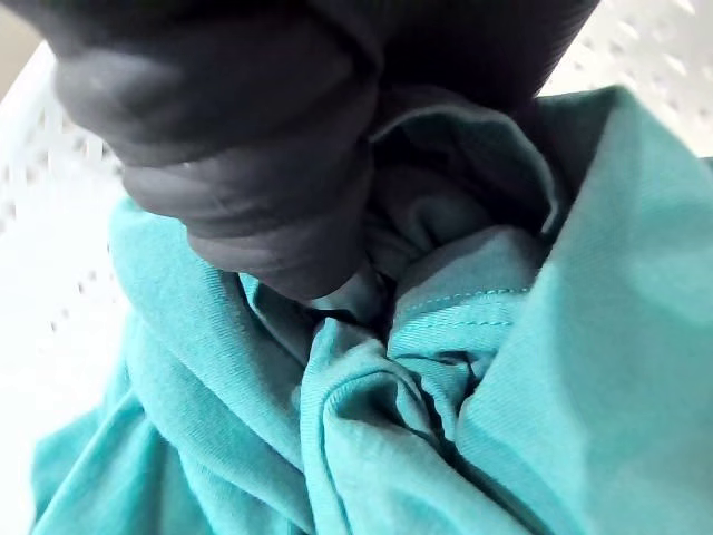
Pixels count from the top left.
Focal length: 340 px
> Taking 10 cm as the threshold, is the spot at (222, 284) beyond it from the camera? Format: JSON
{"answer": false}
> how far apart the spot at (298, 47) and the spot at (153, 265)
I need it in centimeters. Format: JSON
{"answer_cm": 5.5}
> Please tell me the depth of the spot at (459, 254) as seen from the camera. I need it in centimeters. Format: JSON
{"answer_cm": 7.4}
